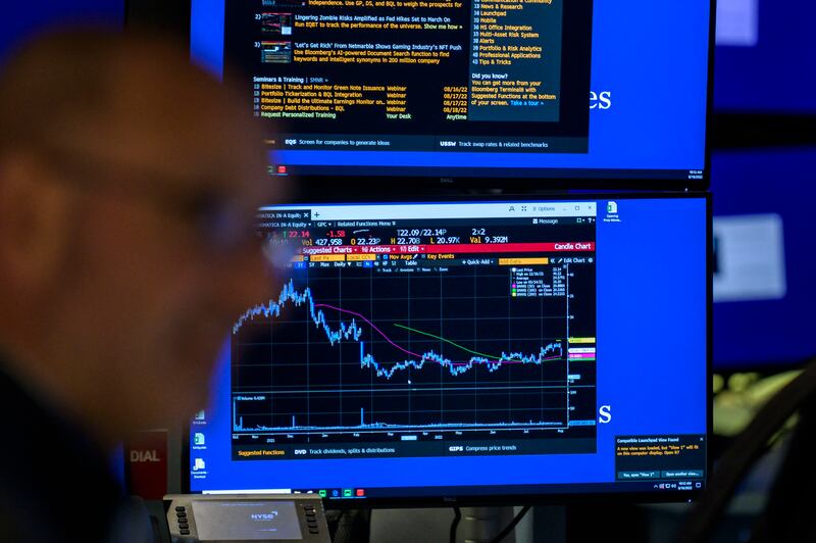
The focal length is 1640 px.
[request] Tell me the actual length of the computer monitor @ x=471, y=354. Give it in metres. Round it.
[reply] I'd put the computer monitor @ x=471, y=354 at 0.5m.
